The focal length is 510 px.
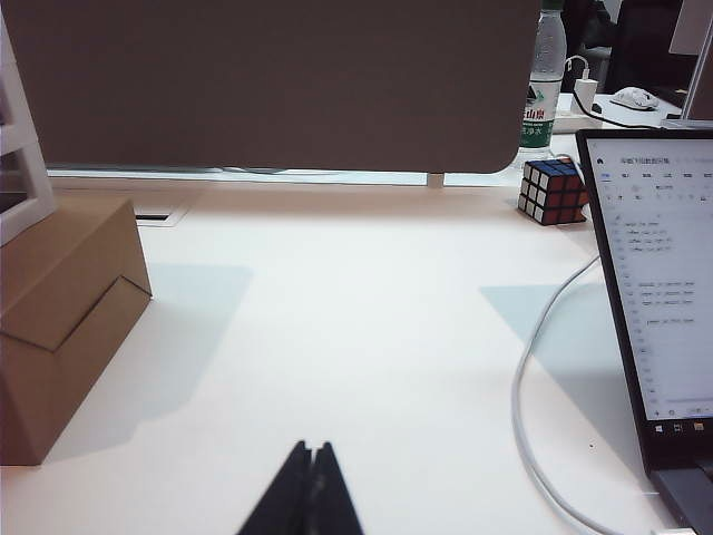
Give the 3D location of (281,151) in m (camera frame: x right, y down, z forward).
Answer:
(-0.105, -0.148, 0.654)

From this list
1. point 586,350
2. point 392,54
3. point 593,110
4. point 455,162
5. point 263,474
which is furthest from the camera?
point 593,110

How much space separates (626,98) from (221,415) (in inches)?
44.73

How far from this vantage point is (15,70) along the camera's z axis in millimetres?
310

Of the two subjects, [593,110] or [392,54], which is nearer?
[392,54]

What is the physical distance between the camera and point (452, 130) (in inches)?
25.06

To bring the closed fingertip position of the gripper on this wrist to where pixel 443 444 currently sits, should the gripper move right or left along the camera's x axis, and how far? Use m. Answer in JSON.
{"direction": "right", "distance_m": 0.056}

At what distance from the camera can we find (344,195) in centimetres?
64.8

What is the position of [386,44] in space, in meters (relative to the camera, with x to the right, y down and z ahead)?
(0.027, -0.256, 0.587)

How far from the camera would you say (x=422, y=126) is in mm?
635

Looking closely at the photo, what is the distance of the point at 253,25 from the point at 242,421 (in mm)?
461

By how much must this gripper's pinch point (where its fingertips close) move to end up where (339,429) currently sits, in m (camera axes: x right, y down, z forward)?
(-0.005, 0.061, 0.210)

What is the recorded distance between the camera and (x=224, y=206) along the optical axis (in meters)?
0.605

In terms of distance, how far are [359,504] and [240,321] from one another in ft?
0.609

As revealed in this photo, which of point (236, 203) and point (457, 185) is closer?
point (236, 203)

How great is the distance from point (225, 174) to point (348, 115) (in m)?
0.196

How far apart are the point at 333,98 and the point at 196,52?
16.7 cm

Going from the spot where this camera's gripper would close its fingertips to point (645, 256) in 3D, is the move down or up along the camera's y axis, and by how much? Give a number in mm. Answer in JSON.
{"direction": "up", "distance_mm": 42}

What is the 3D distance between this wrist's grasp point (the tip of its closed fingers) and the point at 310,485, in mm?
5

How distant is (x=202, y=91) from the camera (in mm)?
619

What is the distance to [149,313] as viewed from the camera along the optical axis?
40.8cm

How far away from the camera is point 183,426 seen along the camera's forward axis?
0.306 m

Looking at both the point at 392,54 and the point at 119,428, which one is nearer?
the point at 119,428

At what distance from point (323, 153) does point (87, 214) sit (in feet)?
1.151

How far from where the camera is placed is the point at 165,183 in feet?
2.198

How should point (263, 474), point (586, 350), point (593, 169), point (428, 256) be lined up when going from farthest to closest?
point (428, 256) > point (586, 350) > point (593, 169) > point (263, 474)

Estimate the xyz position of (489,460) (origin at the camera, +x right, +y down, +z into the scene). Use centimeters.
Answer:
(7.2, 11.0, 28.7)
